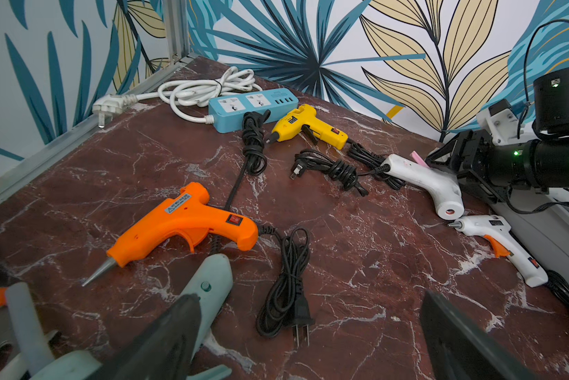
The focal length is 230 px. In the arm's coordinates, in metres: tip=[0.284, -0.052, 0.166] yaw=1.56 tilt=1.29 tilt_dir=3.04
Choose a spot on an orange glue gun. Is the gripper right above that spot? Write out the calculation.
Orange glue gun: pixel (184, 216)
Going straight down, the gripper lands at: (250, 369)
Offset right in the picture ≈ -0.093 m
Offset up in the picture ≈ 0.110 m
Picture right, in the arm's axes = (cos(yaw), sin(yaw)) = (cos(1.56), sin(1.56)) = (0.011, 1.000)
Picture up, in the arm's axes = (-sin(yaw), cos(yaw)) = (-1.000, 0.011)
Move = offset right × picture right + offset up × picture up = -0.093 × (0.011, 1.000) + 0.110 × (-1.000, 0.011) = (-0.111, -0.092) m
New position = tip + move = (0.284, -0.052) + (-0.111, -0.092) = (0.173, -0.144) m
Length of the move = √((-0.111)² + (-0.092)²) = 0.144 m
Lined up (within 0.02 m)? 0.144 ≥ 0.02, so no
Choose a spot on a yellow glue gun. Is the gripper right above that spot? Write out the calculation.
Yellow glue gun: pixel (300, 121)
Going straight down, the gripper lands at: (250, 369)
Offset right in the picture ≈ 0.024 m
Offset up in the picture ≈ 0.321 m
Picture right, in the arm's axes = (cos(yaw), sin(yaw)) = (cos(1.56), sin(1.56)) = (0.011, 1.000)
Picture up, in the arm's axes = (-sin(yaw), cos(yaw)) = (-1.000, 0.011)
Move = offset right × picture right + offset up × picture up = 0.024 × (0.011, 1.000) + 0.321 × (-1.000, 0.011) = (-0.321, 0.028) m
New position = tip + move = (0.284, -0.052) + (-0.321, 0.028) = (-0.037, -0.024) m
Length of the move = √((-0.321)² + 0.028²) = 0.322 m
Lined up (within 0.02 m)? 0.322 ≥ 0.02, so no
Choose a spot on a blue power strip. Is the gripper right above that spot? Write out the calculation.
Blue power strip: pixel (228, 108)
Going straight down, the gripper lands at: (250, 369)
Offset right in the picture ≈ -0.096 m
Offset up in the picture ≈ 0.302 m
Picture right, in the arm's axes = (cos(yaw), sin(yaw)) = (cos(1.56), sin(1.56)) = (0.011, 1.000)
Picture up, in the arm's axes = (-sin(yaw), cos(yaw)) = (-1.000, 0.011)
Move = offset right × picture right + offset up × picture up = -0.096 × (0.011, 1.000) + 0.302 × (-1.000, 0.011) = (-0.303, -0.093) m
New position = tip + move = (0.284, -0.052) + (-0.303, -0.093) = (-0.019, -0.145) m
Length of the move = √((-0.303)² + (-0.093)²) = 0.317 m
Lined up (within 0.02 m)? 0.317 ≥ 0.02, so no
